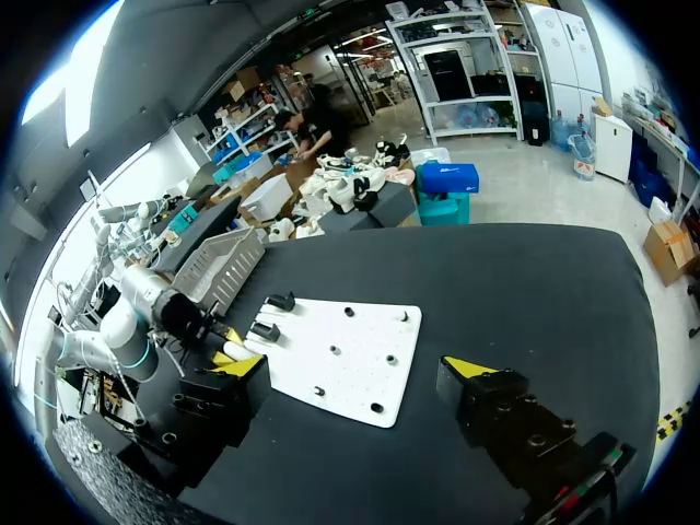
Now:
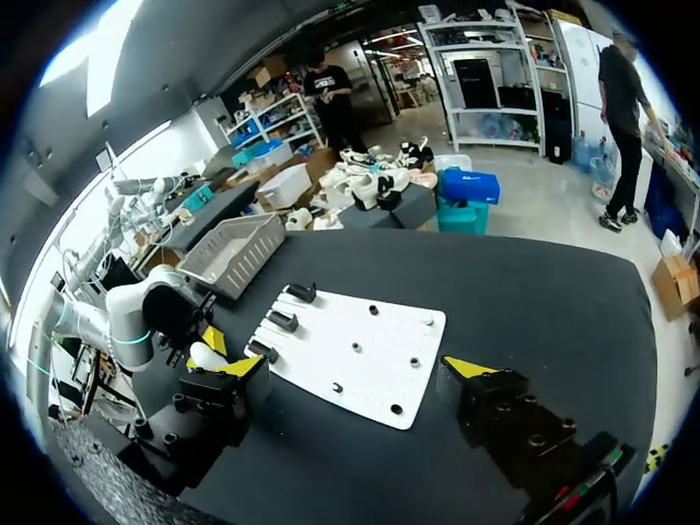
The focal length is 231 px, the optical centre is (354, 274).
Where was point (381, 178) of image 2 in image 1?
[356, 180]
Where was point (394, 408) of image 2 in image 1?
[374, 407]
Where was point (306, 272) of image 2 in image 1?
[286, 282]
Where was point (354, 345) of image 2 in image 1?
[332, 347]
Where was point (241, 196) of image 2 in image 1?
[224, 212]
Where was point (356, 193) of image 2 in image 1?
[332, 197]
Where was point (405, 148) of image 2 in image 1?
[380, 147]
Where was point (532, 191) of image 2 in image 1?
[513, 176]
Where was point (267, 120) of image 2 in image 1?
[245, 134]
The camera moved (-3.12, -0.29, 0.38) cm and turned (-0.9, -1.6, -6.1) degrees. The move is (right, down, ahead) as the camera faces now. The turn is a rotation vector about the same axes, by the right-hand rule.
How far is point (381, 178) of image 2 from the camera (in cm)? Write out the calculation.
Same point in image 1: (356, 180)
Lens distortion: small
Corrected for the turn = (356, 180) rotated by (0.9, 1.6, 6.1) degrees = (373, 177)
Parallax in x = 373 − 381 = -8 px, too small to triangulate
Depth by eye ≈ 78.7 cm
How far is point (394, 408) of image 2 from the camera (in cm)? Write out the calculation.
Same point in image 1: (374, 407)
Lens distortion: too large to triangulate
Depth by eye ≈ 21.9 cm
